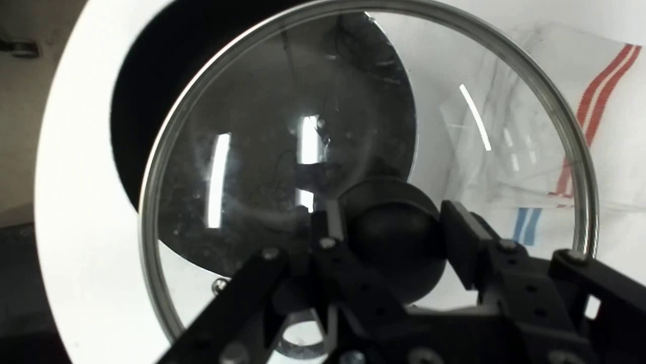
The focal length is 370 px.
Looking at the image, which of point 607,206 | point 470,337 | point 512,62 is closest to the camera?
point 470,337

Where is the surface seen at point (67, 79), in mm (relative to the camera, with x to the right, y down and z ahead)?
(-279, -114, 403)

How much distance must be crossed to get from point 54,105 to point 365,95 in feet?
1.26

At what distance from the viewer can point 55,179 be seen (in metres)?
0.43

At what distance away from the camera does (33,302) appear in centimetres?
79.5

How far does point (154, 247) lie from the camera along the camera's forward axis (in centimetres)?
21.1

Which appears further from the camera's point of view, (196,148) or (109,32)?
(109,32)

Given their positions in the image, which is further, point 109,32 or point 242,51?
point 109,32

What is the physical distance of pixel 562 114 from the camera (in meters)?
0.19

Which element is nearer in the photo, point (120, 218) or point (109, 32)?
point (109, 32)

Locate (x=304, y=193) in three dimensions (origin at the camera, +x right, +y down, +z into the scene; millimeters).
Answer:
(-11, 6, 204)

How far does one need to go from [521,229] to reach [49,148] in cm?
52.5

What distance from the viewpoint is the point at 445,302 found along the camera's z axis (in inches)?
17.29

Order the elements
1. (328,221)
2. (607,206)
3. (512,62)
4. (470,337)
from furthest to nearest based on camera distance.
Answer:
(607,206) → (512,62) → (328,221) → (470,337)

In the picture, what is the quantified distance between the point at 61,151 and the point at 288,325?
427 millimetres

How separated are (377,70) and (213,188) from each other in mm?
114

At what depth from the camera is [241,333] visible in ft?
0.28

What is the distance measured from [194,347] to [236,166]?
0.13 metres

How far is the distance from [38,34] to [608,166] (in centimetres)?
144.1

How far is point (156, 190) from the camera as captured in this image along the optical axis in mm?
209

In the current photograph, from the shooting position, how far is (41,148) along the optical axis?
0.42m

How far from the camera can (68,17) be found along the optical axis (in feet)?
3.64

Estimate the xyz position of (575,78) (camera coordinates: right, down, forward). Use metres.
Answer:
(0.223, -0.093, 0.328)
